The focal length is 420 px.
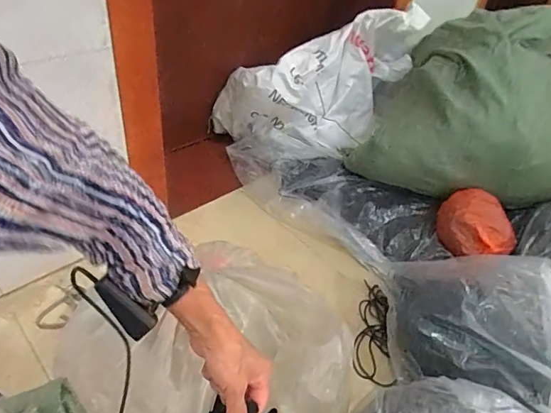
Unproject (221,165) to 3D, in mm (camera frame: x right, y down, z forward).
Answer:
(-155, -118, 1224)

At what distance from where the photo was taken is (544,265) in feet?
2.62

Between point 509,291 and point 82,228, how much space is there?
711 millimetres

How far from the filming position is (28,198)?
0.23 meters

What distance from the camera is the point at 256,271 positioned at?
0.85 m

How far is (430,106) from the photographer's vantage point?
1.04m

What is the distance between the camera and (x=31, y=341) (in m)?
0.81

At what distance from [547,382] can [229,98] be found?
95.7 centimetres

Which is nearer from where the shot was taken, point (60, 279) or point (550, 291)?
point (550, 291)

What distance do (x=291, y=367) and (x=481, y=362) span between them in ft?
1.02

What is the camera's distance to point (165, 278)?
0.38 meters

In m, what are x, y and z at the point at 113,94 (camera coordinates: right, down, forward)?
(-0.286, -0.198, 0.746)

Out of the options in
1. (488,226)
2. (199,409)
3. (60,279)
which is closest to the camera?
(199,409)

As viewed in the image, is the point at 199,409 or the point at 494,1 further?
the point at 494,1

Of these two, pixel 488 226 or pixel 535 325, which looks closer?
pixel 535 325

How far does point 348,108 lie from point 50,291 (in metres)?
0.91

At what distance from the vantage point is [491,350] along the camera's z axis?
693mm

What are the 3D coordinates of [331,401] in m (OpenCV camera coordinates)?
(0.085, 0.292, 0.636)

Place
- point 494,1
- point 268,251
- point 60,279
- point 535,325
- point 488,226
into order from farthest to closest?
point 494,1, point 268,251, point 488,226, point 60,279, point 535,325

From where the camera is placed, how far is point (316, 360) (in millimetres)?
676

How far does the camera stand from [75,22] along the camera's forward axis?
65.2 centimetres

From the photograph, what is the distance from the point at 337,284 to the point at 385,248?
144 millimetres

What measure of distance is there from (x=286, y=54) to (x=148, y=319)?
82.3 centimetres
